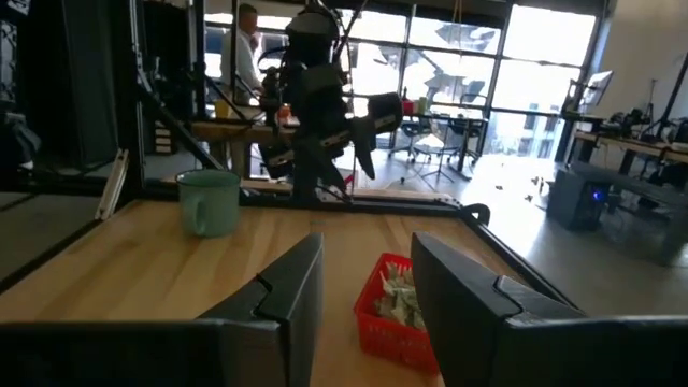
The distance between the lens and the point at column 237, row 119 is 6.0 feet.
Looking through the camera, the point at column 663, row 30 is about 11.1 feet away.
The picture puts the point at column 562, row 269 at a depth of 8.0 feet.
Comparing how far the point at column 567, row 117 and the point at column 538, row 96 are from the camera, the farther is the point at column 538, row 96.
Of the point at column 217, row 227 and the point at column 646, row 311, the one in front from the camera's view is the point at column 217, row 227.
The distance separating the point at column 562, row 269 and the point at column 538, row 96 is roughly 8.9 feet.
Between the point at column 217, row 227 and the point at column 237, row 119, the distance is 4.4 feet.
